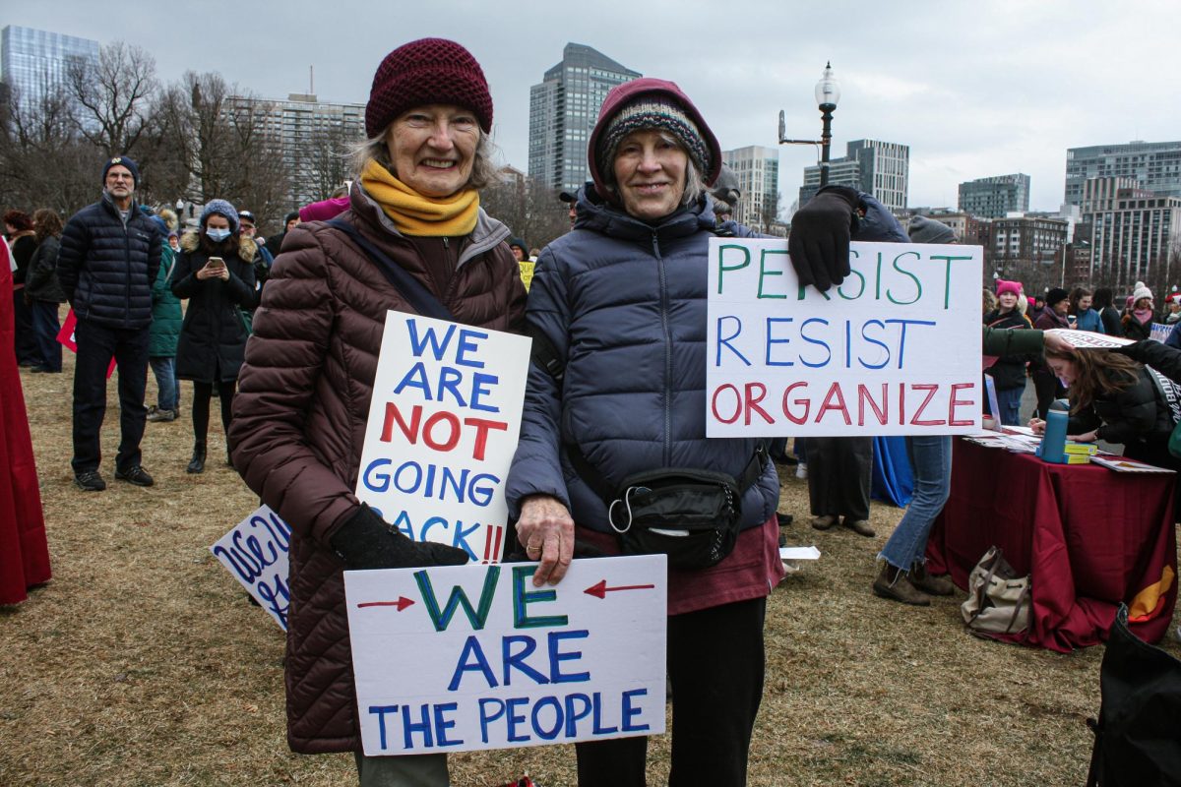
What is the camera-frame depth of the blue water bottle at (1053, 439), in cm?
427.7
